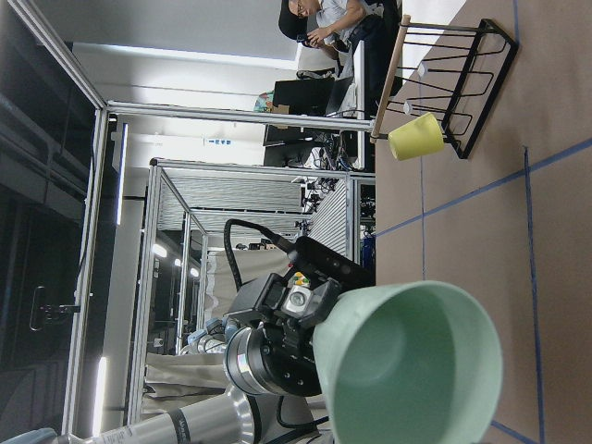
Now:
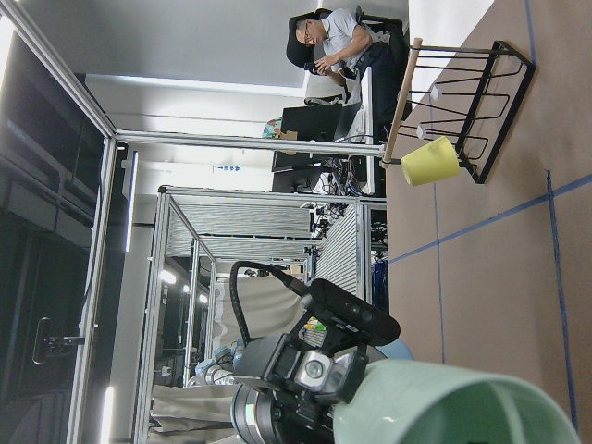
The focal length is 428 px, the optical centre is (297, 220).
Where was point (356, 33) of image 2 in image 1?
[350, 5]
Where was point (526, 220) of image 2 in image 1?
[504, 194]
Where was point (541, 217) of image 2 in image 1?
[518, 191]
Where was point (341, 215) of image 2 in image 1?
[332, 189]
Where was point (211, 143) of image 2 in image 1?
[203, 116]
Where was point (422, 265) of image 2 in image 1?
[407, 237]
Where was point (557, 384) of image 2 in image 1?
[525, 345]
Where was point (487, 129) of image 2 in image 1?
[472, 106]
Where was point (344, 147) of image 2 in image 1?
[335, 122]
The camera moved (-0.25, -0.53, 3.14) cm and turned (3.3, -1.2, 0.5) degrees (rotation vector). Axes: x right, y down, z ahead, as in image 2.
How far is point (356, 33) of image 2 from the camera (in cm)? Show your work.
Match in image 1: (350, 5)
Lens distortion: small
With the camera's turn undone = (350, 5) rotated by (-3.3, 1.2, -0.5) degrees = (356, 34)
Disparity in y = 34 - 33 = 1 px, too small to triangulate
Depth by eye ≈ 287.3 cm
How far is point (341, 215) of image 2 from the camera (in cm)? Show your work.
Match in image 1: (332, 189)
Lens distortion: small
With the camera's turn undone = (332, 189) rotated by (-3.3, 1.2, -0.5) degrees = (341, 213)
Disparity in y = 213 - 215 = -2 px, too small to triangulate
Depth by eye ≈ 236.7 cm
